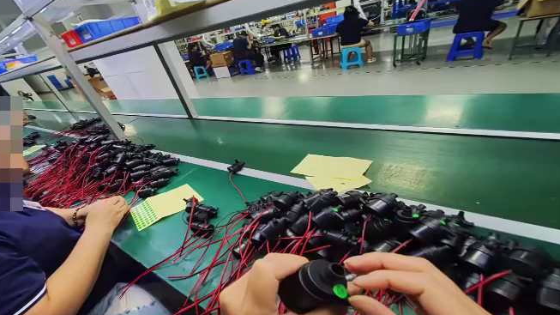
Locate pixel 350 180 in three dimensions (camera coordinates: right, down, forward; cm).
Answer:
(17.1, 7.5, 70.2)

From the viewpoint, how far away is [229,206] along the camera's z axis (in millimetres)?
711

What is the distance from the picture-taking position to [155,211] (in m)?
0.706

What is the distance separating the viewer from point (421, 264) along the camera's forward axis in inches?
7.52

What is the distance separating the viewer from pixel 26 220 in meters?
0.509

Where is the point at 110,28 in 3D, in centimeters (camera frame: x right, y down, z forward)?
(-54.6, -55.5, 78.7)

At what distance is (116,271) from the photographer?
0.758m

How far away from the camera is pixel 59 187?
91.7 centimetres

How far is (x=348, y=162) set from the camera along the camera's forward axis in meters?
0.755

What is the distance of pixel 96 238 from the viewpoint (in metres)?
0.543

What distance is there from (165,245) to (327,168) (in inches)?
18.93

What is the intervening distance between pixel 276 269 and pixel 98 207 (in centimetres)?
60.2

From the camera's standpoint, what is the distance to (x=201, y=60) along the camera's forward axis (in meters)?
6.506

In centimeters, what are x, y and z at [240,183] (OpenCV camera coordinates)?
(-11.6, 10.0, 76.8)
